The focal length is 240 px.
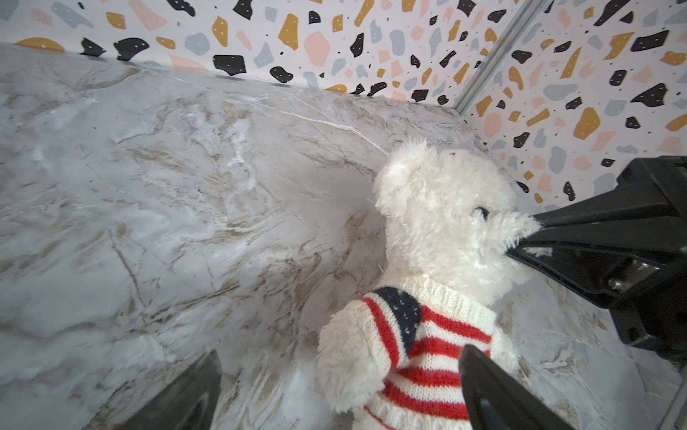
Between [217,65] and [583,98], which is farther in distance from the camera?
[583,98]

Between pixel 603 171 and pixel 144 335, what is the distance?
840 mm

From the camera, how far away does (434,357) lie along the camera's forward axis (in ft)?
0.521

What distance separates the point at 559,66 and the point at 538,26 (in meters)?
0.112

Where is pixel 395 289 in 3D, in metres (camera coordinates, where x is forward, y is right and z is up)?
(0.178, 0.042, -0.044)

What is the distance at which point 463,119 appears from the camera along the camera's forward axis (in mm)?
701

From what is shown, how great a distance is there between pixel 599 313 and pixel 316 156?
22.51 inches

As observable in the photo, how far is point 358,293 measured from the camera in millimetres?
299

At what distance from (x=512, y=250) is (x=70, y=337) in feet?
1.135

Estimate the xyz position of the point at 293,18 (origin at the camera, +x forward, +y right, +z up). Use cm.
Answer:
(44.5, -8.4, 35.8)

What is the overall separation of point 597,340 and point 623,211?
411 mm

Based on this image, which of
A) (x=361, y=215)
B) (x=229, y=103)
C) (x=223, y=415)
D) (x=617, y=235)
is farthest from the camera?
(x=229, y=103)

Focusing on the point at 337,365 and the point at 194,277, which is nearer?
the point at 337,365

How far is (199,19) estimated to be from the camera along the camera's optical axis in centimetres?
40.0

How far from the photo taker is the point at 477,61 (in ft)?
2.203

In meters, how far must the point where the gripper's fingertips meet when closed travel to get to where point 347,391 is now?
0.063

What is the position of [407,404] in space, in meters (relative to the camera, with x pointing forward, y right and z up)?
(0.156, 0.044, -0.107)

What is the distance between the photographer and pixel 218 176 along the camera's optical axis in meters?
0.322

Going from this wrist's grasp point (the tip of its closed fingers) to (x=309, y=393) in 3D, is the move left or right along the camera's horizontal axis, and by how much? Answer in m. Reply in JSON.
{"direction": "left", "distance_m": 0.027}

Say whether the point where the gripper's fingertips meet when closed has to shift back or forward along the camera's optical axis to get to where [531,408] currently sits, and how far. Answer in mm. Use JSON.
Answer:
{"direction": "back", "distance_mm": 30}

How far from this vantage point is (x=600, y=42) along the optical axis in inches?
20.24

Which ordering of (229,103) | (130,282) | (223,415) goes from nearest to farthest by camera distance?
(223,415)
(130,282)
(229,103)

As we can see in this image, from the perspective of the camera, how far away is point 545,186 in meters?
0.617

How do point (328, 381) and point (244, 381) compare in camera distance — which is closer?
point (328, 381)

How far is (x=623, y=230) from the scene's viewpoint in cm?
13.4

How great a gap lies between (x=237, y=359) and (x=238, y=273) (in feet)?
0.263

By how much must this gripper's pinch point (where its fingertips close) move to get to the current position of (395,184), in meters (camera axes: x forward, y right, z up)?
(0.086, 0.043, 0.080)
